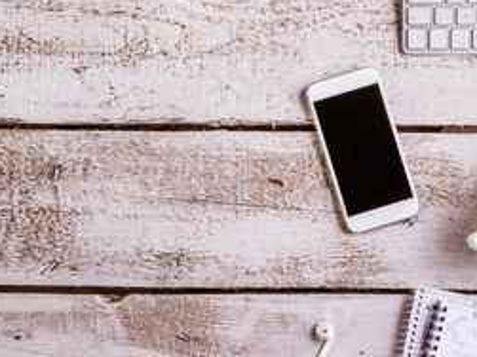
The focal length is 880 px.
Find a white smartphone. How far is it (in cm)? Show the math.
Position in the image: (362, 150)
Endpoints: (339, 76), (384, 223)
Span in pixels = sqrt((384 - 339)^2 + (223 - 76)^2) = 154 px
True span: about 13.2 cm
Distance = focal length * true span / span in pixels = 880 * 13.2 / 154 = 75.4 cm
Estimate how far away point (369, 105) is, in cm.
75.4
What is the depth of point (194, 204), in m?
0.764
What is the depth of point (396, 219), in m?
0.752
